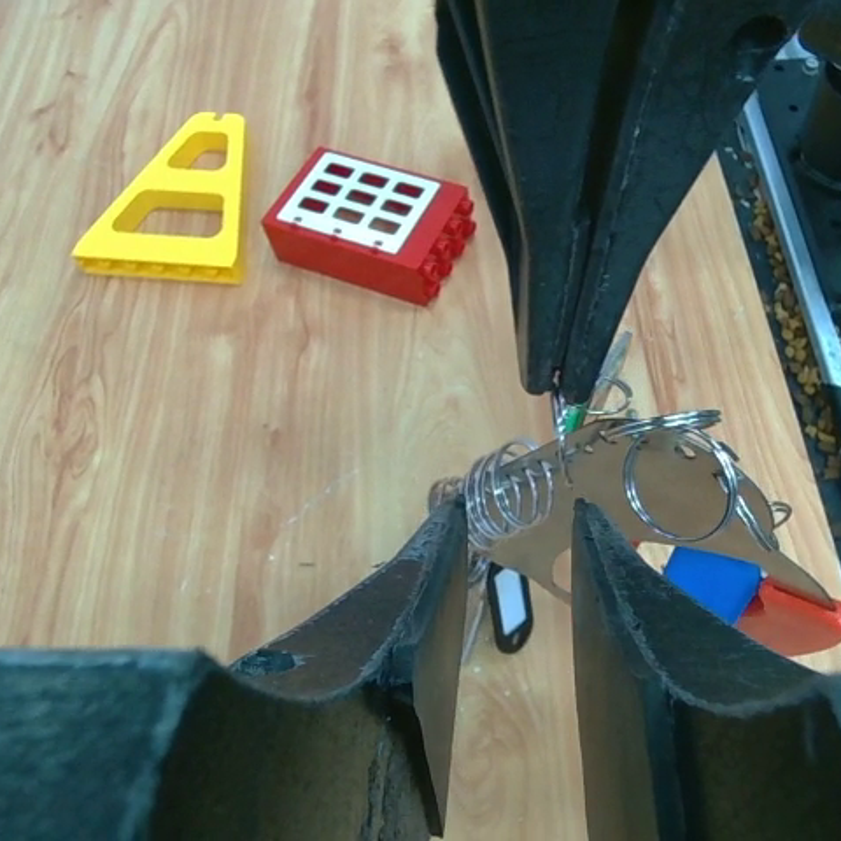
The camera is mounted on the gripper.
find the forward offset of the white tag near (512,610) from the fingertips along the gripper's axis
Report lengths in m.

approx. 0.063 m

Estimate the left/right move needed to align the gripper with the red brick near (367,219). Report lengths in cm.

left 8.5 cm

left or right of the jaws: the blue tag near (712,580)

right

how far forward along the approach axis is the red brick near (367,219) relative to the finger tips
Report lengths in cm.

approx. 26.1 cm

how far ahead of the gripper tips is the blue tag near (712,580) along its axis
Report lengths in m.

approx. 0.012 m

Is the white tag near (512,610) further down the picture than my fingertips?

yes

